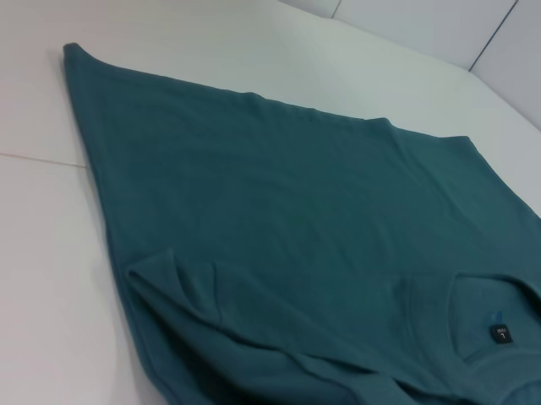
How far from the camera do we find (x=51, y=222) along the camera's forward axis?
284 millimetres

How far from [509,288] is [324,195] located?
18.0 centimetres

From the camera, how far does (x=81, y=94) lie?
0.39m

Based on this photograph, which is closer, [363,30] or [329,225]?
[329,225]

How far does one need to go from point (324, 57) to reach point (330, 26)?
197 mm

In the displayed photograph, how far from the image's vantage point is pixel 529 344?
0.39 meters

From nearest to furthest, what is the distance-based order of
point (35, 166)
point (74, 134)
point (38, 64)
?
1. point (35, 166)
2. point (74, 134)
3. point (38, 64)

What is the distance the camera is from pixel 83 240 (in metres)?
0.28

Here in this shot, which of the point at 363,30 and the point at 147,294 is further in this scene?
the point at 363,30

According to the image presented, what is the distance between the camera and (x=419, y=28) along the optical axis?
1.05m

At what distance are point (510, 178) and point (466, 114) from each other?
0.20m

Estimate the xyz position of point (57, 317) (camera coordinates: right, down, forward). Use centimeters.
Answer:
(-9.6, 5.2, 24.0)

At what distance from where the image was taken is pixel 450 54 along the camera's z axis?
1114mm

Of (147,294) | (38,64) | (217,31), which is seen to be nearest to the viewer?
(147,294)

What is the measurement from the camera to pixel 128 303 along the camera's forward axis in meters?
0.27

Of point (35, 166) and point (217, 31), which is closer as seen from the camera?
point (35, 166)

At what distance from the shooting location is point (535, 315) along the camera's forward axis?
0.43 meters

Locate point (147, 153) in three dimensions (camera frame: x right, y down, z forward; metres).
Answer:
(-0.084, -0.038, 0.372)

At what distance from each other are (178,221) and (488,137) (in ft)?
2.08

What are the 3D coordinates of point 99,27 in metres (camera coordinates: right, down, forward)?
(-0.161, -0.174, 0.505)

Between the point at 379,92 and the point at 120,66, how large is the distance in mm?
411

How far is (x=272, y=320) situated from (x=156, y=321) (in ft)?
0.22

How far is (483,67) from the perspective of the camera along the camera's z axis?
113.1cm
